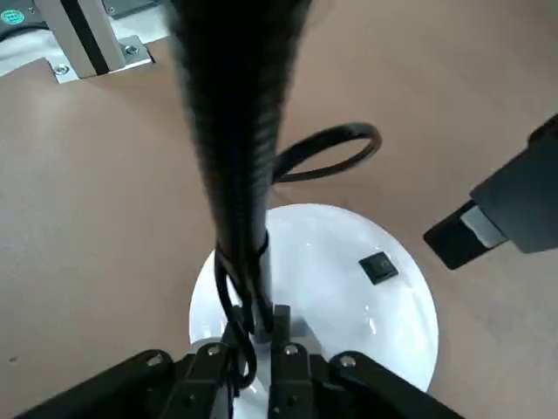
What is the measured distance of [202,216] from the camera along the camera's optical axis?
228 mm

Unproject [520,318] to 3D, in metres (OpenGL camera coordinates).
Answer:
(0.147, -0.063, -0.205)

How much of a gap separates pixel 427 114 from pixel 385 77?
53 mm

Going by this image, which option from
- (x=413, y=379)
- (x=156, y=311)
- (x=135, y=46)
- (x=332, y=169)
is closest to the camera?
(x=413, y=379)

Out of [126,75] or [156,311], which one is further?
[126,75]

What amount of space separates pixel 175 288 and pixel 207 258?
26mm

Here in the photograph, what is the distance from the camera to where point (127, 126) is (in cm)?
26.2

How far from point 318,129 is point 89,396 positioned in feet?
0.759

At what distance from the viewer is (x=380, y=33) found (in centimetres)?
33.6

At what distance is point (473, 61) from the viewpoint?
12.69 inches

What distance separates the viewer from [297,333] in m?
0.188

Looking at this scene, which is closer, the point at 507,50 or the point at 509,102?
the point at 509,102

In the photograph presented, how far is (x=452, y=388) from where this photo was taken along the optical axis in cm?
18.4

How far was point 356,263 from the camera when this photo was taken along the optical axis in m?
0.204

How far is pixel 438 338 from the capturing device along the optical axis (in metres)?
0.198

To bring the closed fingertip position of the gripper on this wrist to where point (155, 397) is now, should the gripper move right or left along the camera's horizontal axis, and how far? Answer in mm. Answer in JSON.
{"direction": "left", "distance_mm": 27}

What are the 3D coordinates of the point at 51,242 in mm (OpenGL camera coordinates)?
(-146, -18, -214)

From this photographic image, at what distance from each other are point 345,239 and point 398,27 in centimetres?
25.6

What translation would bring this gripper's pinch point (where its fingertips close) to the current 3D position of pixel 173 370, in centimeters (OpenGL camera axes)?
(-2.5, 0.2, 5.2)

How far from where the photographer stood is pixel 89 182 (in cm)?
23.6

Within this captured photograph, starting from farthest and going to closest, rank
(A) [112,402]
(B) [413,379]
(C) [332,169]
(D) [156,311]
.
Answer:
(C) [332,169]
(D) [156,311]
(B) [413,379]
(A) [112,402]

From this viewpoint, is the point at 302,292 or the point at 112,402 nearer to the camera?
the point at 112,402

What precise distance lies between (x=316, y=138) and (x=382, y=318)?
0.443 feet

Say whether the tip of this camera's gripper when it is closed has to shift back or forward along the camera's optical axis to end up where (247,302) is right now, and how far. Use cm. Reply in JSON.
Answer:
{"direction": "back", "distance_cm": 5.1}

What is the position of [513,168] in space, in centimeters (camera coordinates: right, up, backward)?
(7.0, 1.4, -10.1)

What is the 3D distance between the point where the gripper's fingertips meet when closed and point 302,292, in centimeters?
4.7

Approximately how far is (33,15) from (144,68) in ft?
0.406
